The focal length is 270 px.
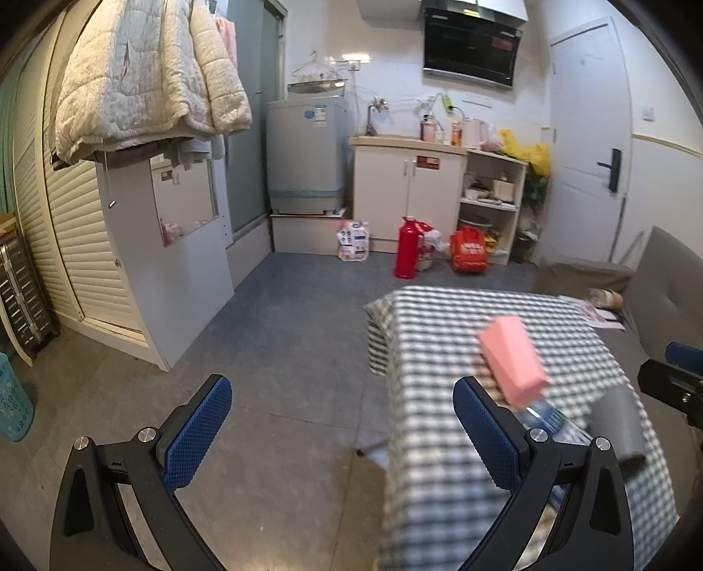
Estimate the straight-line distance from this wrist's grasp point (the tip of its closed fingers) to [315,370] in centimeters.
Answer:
86.4

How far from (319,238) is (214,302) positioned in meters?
0.863

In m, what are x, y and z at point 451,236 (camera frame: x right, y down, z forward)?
(0.742, -0.434, 1.678)

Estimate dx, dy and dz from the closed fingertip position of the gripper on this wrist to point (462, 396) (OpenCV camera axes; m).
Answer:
(0.050, 0.005, -0.031)

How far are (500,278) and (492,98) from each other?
1.444 m

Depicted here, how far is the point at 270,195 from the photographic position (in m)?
1.698

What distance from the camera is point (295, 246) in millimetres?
1858

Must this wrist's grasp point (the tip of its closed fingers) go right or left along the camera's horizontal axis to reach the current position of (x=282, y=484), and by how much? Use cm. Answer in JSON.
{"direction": "left", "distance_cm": 15.5}

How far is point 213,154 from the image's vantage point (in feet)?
3.046

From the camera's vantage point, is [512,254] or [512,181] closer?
[512,181]

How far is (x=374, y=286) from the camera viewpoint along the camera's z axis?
149.2cm

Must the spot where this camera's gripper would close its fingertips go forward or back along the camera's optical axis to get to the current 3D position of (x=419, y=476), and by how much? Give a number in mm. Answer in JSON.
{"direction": "forward", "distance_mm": 58}

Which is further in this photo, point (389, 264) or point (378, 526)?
point (389, 264)

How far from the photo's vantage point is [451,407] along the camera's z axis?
249 millimetres

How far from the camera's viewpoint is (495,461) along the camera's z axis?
66 millimetres

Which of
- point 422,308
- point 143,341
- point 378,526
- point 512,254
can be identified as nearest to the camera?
point 422,308

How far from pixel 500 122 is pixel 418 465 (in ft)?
7.689

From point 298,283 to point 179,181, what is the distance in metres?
0.858

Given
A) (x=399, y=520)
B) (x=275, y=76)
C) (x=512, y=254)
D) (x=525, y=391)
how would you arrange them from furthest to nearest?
(x=512, y=254) > (x=275, y=76) > (x=525, y=391) > (x=399, y=520)

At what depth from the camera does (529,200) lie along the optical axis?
1567 millimetres

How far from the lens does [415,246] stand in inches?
57.49

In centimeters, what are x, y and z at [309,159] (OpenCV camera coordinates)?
(-19.3, -87.8, 151.7)

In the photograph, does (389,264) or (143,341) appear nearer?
(143,341)

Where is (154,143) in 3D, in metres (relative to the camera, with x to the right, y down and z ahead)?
(-0.599, -0.505, 0.606)

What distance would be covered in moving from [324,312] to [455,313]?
92.0cm

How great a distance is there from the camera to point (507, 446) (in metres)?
0.061

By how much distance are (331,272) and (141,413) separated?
1265mm
